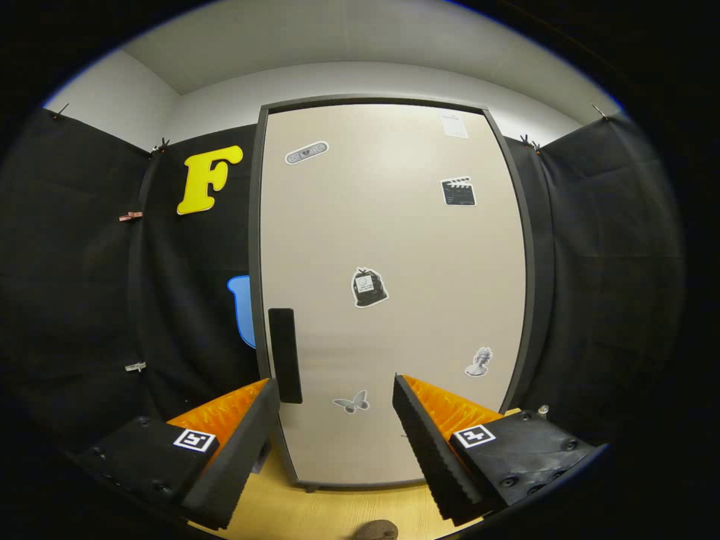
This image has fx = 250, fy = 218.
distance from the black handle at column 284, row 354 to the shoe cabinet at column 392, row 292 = 0.164 metres
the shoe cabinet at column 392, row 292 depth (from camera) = 0.294 metres
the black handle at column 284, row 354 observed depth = 0.288 metres
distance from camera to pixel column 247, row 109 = 0.825 metres
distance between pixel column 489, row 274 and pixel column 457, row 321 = 0.081 metres
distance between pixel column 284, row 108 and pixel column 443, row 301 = 0.410 metres
